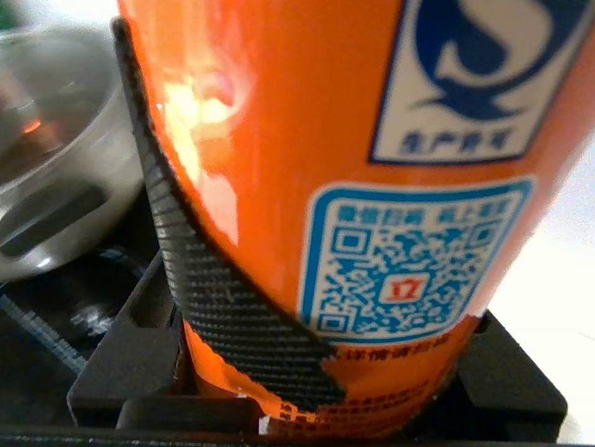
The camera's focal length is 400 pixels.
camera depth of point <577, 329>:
29.3 centimeters.
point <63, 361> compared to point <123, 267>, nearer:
Point <63, 361>.
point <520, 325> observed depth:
29.5 centimeters.
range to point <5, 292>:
32.5 centimeters.
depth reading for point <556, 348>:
28.6 centimeters.
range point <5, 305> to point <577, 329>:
44.0 centimeters.
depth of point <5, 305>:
31.7 centimeters.
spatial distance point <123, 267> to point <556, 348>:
33.3 centimeters.
